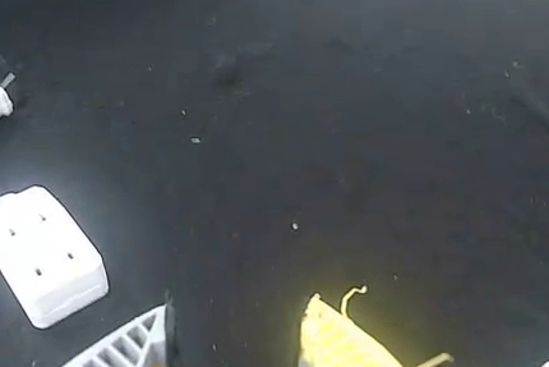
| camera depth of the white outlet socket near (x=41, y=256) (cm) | 20.2 |
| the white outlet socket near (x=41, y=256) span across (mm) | 32 |
